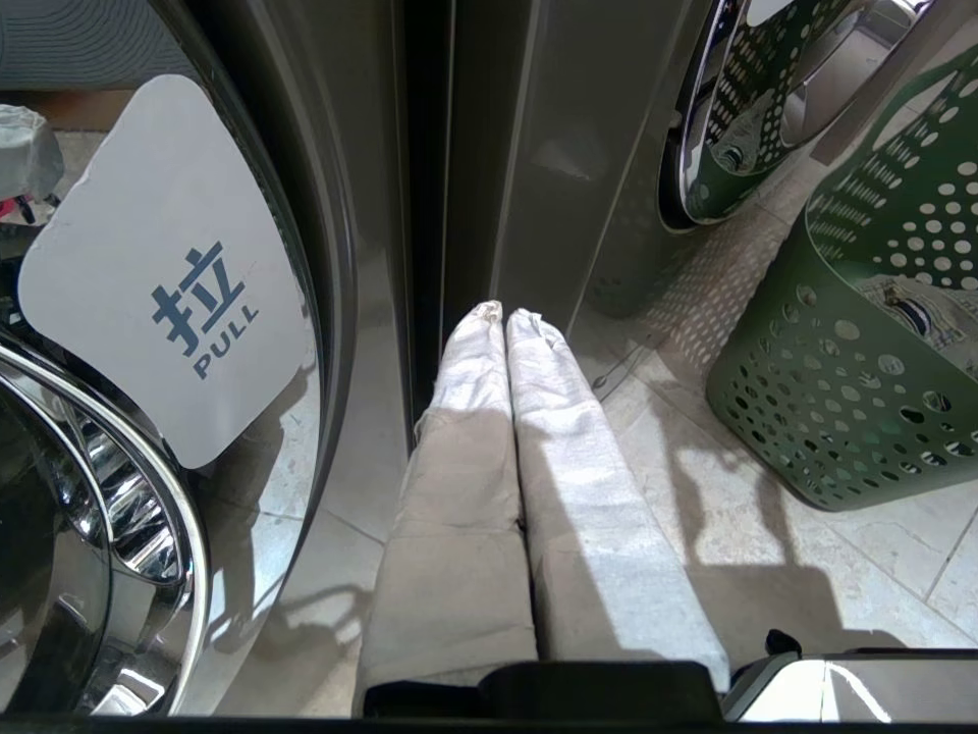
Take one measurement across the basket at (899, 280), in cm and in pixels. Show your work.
True size: about 35.5 cm
Edges: (899, 87), (899, 499)
Size in pixels = 499 - 87 = 412 px
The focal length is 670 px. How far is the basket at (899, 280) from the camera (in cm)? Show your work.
Depth = focal length * true size / size in pixels = 670 * 35.5 / 412 = 57.7 cm
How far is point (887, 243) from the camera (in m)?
0.804
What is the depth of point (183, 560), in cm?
21.4
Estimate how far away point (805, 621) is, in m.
0.673
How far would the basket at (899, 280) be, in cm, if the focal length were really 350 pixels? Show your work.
Depth = focal length * true size / size in pixels = 350 * 35.5 / 412 = 30.2 cm
